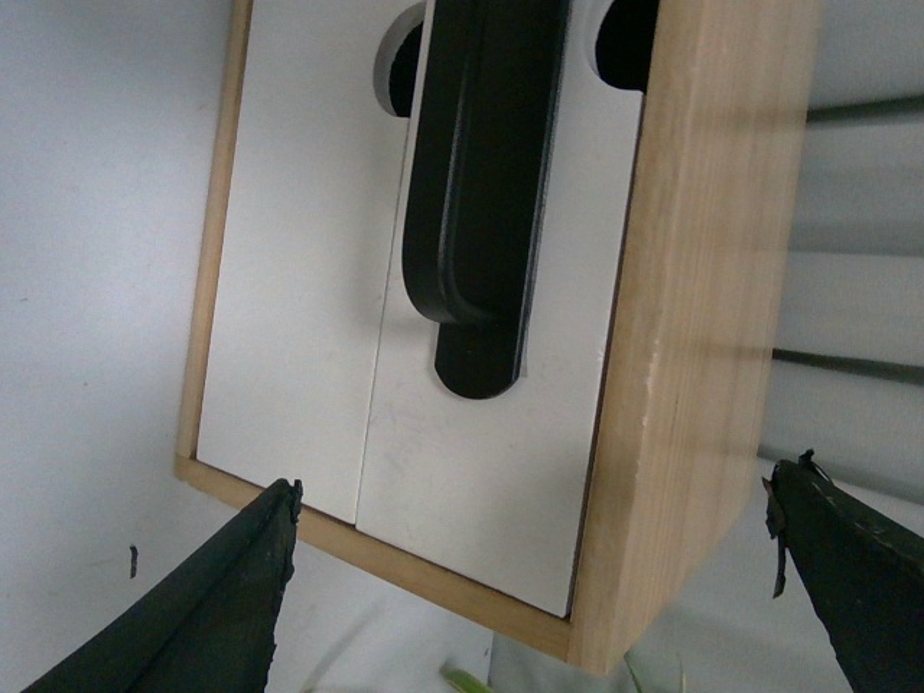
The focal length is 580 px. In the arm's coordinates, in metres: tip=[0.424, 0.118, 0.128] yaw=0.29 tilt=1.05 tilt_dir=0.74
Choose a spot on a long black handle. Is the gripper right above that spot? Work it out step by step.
Long black handle: pixel (477, 194)
Spot straight below the gripper: (5, 362)
Error right in the picture ≈ 0.047 m
Error up in the picture ≈ 0.056 m
Picture right, in the arm's axes = (cos(yaw), sin(yaw)) = (cos(0.29), sin(0.29)) = (0.958, 0.286)
Picture up, in the arm's axes = (-sin(yaw), cos(yaw)) = (-0.286, 0.958)
Move = error right · picture right + error up · picture up = 0.047 · (0.958, 0.286) + 0.056 · (-0.286, 0.958) = (0.029, 0.067) m
Goal = tip + move = (0.424, 0.118) + (0.029, 0.067) = (0.453, 0.185) m
Distance to move = √(0.029² + 0.067²) = 0.073 m
Lined up (within 0.02 m)? 0.073 ≥ 0.02, so no
